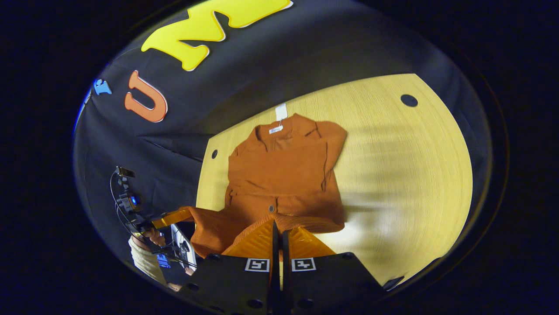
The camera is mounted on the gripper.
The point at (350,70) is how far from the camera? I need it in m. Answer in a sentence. The point at (350,70) lies at roughly 0.319 m from the camera.
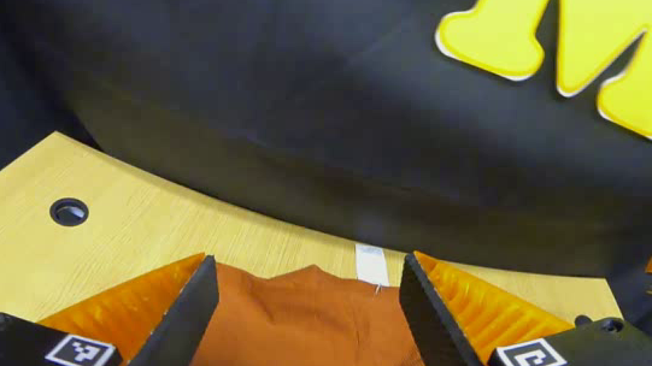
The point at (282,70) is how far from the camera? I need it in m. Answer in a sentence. The point at (282,70) lies at roughly 0.369 m from the camera.
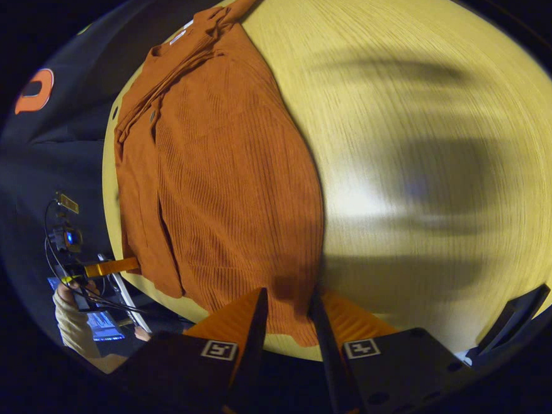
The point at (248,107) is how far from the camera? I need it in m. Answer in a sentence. The point at (248,107) lies at roughly 0.154 m from the camera.
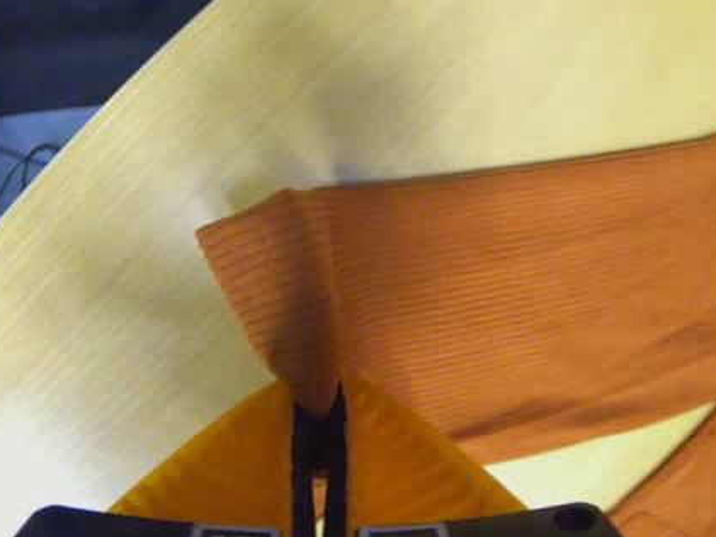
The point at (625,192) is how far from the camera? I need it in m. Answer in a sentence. The point at (625,192) lies at roughly 0.206 m from the camera.
